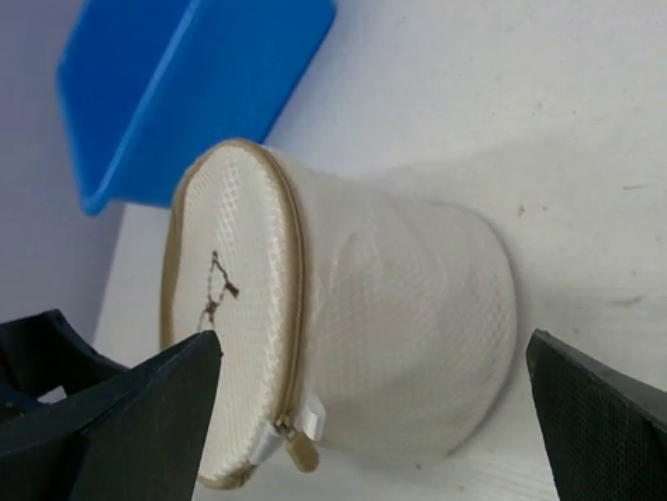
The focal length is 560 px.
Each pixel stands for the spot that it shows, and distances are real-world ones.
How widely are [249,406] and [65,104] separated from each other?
0.590 metres

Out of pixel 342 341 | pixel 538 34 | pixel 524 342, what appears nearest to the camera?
pixel 342 341

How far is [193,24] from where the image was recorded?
0.437 m

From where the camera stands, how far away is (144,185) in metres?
0.504

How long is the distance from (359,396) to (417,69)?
270 millimetres

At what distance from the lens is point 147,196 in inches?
20.24

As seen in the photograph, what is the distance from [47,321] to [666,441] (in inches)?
14.63

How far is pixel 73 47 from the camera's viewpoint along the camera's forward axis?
74.9 cm

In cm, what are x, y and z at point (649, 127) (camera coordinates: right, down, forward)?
(15.8, -6.2, 26.6)

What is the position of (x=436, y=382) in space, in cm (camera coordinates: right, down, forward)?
(4.9, 6.3, 25.9)

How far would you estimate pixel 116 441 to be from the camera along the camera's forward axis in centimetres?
9.3

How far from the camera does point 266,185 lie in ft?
0.762

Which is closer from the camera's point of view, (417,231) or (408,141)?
(417,231)

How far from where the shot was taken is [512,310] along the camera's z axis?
0.292m

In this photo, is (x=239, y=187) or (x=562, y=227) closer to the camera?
(x=239, y=187)

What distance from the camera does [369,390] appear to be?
0.770 feet

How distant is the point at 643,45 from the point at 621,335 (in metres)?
0.153

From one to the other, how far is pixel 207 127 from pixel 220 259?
0.906ft

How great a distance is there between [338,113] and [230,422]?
30.8cm

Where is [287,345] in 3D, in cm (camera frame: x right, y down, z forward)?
(-1.7, 3.6, 21.1)

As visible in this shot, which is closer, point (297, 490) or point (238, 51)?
point (297, 490)

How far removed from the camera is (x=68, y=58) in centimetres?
75.2

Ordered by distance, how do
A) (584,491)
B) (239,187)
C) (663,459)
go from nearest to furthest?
(663,459) → (584,491) → (239,187)
